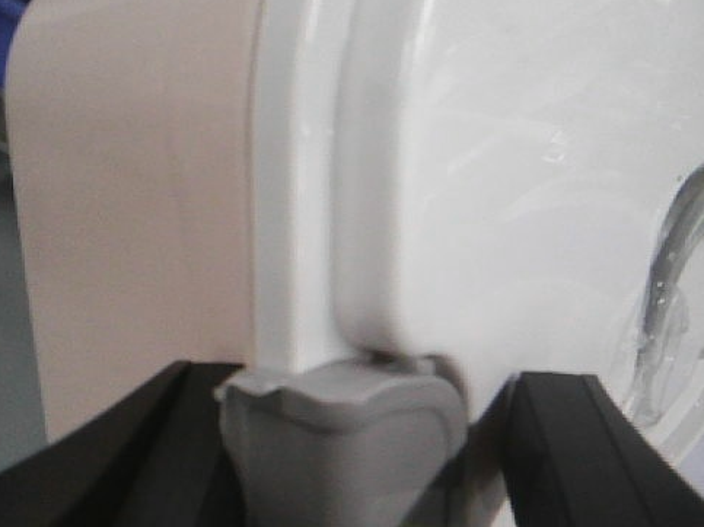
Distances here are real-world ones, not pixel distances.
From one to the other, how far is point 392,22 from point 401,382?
0.043 m

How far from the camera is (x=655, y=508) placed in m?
0.077

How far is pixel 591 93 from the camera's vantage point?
116mm

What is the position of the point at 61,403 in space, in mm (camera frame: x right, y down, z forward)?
(-62, 30, 156)

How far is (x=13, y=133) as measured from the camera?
133mm

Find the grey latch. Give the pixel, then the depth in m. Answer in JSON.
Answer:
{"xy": [346, 456], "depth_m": 0.085}

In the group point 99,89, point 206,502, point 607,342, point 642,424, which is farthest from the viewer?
point 642,424

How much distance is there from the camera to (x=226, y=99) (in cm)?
9.3

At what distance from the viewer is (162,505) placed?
8.0 cm

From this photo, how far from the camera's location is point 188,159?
101mm

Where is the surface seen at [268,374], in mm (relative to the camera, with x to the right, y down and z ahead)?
(-11, 15, 94)

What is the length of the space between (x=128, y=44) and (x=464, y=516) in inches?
3.42

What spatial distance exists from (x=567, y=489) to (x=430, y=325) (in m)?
0.028

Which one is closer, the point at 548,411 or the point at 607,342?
the point at 548,411

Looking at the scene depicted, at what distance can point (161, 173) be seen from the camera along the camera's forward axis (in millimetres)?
106

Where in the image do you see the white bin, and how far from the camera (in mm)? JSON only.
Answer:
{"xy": [505, 162], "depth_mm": 105}

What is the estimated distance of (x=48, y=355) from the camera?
15.1 centimetres

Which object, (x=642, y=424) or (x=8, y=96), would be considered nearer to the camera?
(x=8, y=96)
